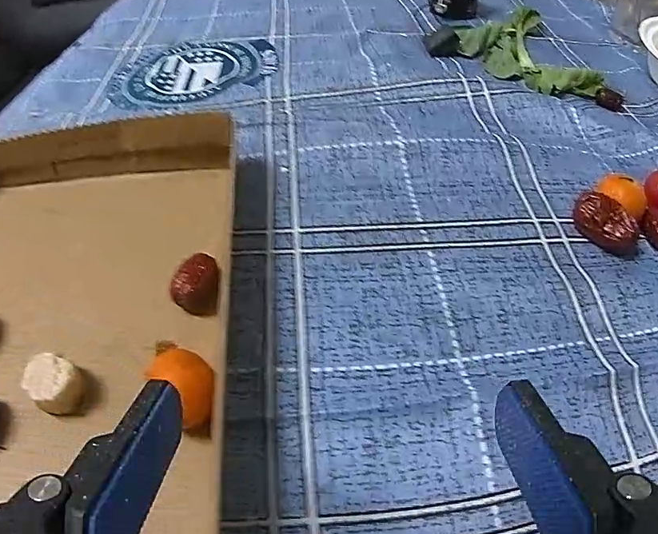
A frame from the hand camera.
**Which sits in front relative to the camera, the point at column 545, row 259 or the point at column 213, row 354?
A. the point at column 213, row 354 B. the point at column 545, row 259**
A.

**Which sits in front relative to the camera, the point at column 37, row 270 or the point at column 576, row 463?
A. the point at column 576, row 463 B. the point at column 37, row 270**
A.

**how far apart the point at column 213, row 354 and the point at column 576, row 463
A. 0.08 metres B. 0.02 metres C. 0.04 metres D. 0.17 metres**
D.

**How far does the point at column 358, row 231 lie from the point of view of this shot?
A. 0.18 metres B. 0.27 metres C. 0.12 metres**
B.

